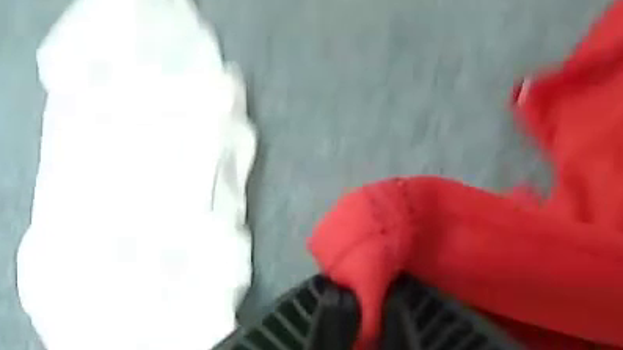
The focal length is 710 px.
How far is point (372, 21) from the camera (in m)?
0.418
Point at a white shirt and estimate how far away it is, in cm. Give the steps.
Position in the image: (138, 195)
Endpoints: (33, 202), (247, 210)
Size in the image = sqrt((247 - 33)^2 + (210 - 202)^2) = 214 px
True size: about 12.0 cm
Depth = focal length * true size / size in the image = 710 * 12.0 / 214 = 39.8 cm
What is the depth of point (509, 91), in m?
0.383
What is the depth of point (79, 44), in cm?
42.8
